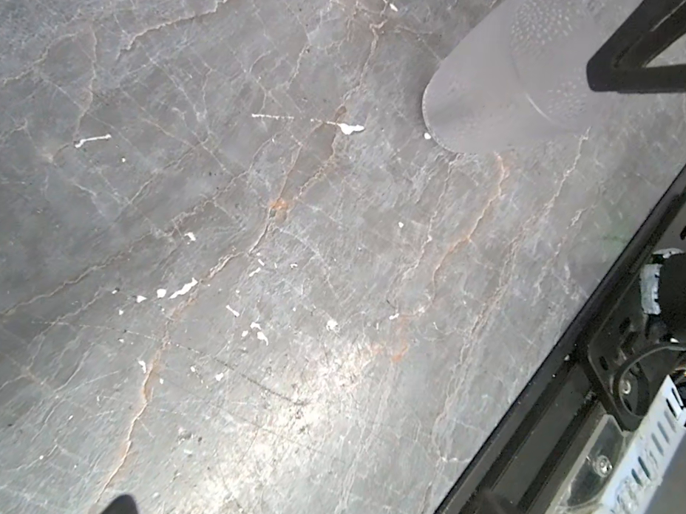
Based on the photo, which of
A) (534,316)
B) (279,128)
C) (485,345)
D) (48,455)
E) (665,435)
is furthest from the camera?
(665,435)

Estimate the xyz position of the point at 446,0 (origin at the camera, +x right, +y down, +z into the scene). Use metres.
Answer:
(0.067, -0.159, 0.326)

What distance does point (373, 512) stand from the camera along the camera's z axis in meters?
0.262

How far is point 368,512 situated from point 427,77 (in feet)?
0.776

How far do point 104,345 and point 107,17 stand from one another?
140 mm

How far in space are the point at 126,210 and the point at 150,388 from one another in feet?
0.243

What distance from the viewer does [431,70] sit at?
31.4cm

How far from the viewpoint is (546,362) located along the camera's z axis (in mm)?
336

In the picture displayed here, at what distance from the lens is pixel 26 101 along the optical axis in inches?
7.82

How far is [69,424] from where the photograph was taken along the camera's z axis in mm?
197

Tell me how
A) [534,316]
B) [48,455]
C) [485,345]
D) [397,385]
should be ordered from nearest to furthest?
[48,455]
[397,385]
[485,345]
[534,316]

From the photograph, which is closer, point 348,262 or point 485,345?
point 348,262

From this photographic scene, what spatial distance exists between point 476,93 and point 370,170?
68mm

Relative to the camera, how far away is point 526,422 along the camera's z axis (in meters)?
0.320

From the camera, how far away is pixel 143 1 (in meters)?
0.227

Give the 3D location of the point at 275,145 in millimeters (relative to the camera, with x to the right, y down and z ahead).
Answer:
(-36, -54, 255)

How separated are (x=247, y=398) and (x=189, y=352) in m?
0.035

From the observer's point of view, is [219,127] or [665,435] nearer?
[219,127]

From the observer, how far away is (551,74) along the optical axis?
0.804ft

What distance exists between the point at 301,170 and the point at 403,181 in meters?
0.066

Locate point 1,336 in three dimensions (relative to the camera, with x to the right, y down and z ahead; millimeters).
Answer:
(-135, 29, 188)

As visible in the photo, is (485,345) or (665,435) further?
(665,435)

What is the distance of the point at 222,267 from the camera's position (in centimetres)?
23.5
